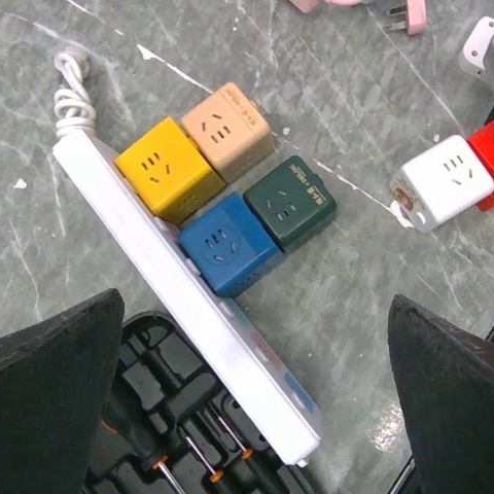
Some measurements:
(1) If you convert top-origin pixel y to y-up coordinates using y' = height - y, which has the larger y', the socket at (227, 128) or the white power strip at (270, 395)?
Solution: the socket
(2) If y increases upward from the bottom of the image, is the y of the white power strip minus the y of the socket negative or positive?
Solution: negative
